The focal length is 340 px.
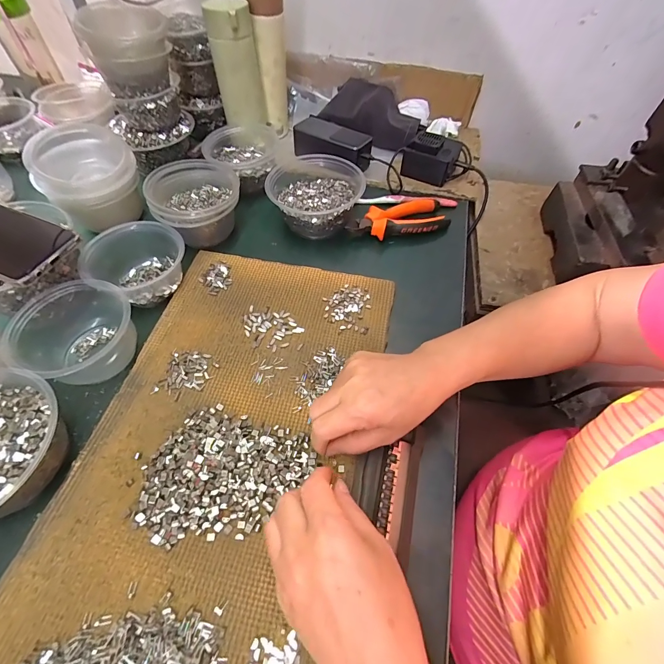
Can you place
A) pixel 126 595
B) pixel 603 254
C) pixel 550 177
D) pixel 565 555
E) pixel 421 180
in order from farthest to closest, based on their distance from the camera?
pixel 550 177 → pixel 421 180 → pixel 603 254 → pixel 126 595 → pixel 565 555

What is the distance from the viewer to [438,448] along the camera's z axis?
337 mm

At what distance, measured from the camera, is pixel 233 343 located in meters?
0.392

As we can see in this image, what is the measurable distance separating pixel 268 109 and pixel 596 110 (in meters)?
0.556

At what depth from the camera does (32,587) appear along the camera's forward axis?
26.5 centimetres

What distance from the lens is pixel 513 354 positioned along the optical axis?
1.059 feet

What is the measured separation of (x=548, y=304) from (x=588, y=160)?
0.532 m

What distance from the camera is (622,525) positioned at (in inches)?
8.04

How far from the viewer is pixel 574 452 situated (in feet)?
0.829

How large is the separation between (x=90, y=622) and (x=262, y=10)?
719mm

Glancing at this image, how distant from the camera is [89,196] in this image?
1.476 feet

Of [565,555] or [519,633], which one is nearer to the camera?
[565,555]

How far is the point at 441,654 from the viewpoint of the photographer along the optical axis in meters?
0.249

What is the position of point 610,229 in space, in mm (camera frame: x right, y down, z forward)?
(349, -128, 435)

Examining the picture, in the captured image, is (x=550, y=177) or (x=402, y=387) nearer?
(x=402, y=387)

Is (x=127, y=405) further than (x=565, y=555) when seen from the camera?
Yes

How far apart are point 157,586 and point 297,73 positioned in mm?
803

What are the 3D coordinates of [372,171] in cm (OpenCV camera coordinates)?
(6.6, -26.2, 56.6)

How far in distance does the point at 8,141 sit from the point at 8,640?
2.416 ft

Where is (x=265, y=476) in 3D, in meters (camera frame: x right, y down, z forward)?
(-0.059, 0.128, 0.303)

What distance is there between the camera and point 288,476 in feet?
1.000

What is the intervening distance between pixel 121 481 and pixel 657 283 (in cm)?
48.0

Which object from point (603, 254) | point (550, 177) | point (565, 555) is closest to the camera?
point (565, 555)
